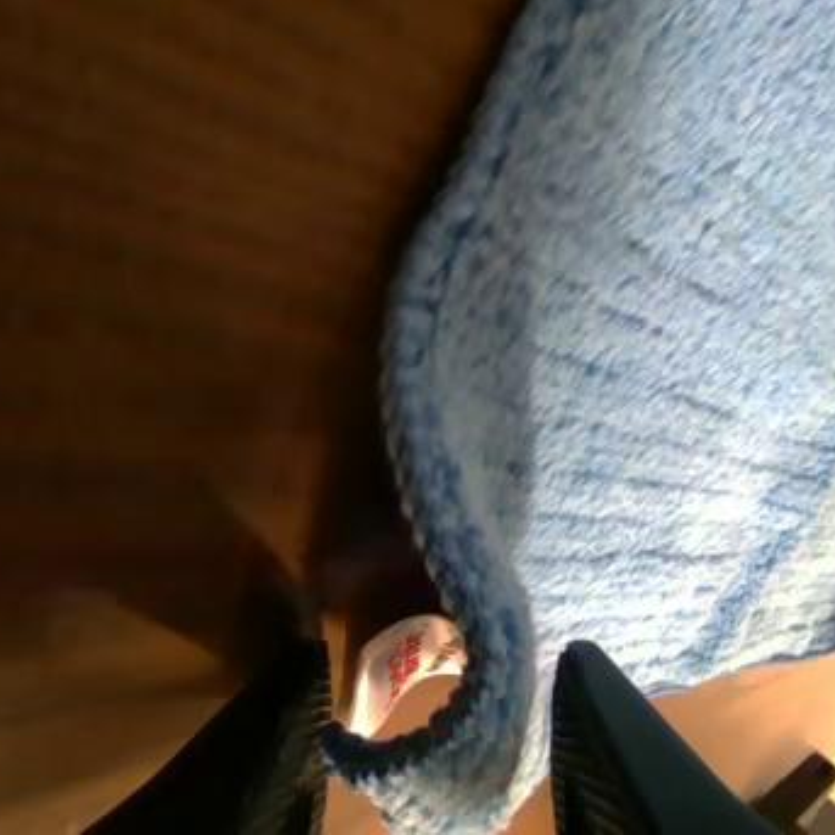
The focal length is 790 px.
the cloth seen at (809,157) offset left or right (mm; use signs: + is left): -54
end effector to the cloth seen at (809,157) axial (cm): 4.4
